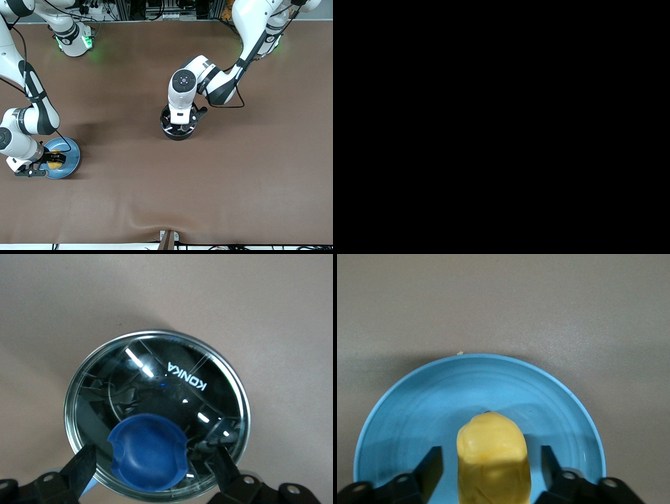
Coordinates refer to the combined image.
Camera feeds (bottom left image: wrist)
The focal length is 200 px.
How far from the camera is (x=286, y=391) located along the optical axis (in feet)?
0.841

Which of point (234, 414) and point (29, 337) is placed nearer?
point (234, 414)

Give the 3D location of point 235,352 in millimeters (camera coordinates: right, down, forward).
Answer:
(83, -35, 248)

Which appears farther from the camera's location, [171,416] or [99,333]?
[99,333]

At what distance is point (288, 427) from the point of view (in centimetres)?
26.8

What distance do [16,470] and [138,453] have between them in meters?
0.283

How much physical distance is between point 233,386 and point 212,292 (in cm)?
12.7

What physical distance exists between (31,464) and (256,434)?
33.6 centimetres

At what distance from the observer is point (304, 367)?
9.75 inches

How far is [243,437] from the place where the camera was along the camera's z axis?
17.5 cm

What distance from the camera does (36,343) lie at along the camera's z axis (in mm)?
260

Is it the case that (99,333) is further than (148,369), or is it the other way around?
(99,333)

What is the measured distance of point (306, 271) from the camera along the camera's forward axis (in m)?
0.222

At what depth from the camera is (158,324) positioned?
0.245 meters

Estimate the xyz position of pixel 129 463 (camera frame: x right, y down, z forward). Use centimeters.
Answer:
(-2.8, 6.0, 14.6)

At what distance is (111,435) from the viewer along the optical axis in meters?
0.150

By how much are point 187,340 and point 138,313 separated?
10.7cm
